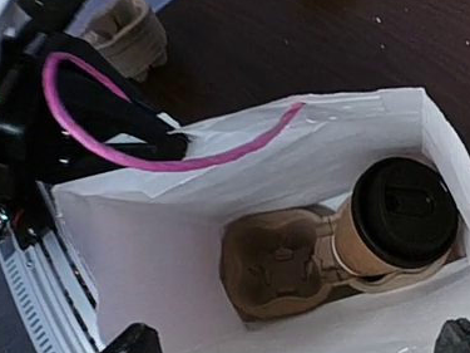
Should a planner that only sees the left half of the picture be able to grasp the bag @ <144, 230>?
yes
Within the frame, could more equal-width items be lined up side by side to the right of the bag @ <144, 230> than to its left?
yes
